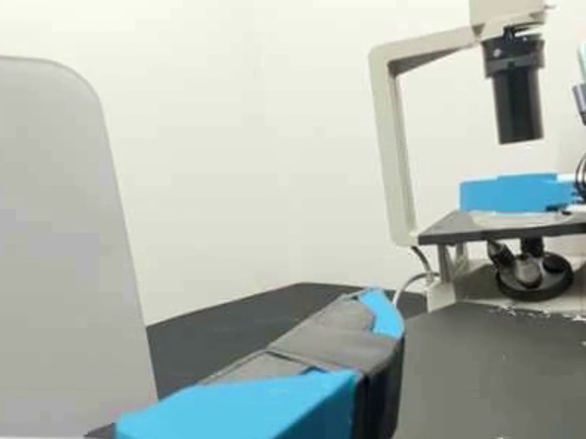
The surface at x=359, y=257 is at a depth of 116.7 centimetres.
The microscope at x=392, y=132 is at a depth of 72.4 centimetres.
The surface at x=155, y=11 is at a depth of 113.4 centimetres.
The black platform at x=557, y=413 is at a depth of 34.7 centimetres.
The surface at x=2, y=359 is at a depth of 39.3 centimetres.
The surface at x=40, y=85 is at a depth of 42.5 centimetres.
